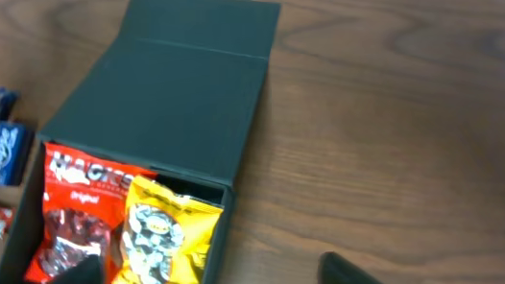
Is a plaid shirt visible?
no
how far ahead along the gripper direction is the yellow packet at (158, 251)
Report lengths in cm. It may not be in the frame, in which case answer 'unknown'.
around 15.1 centimetres
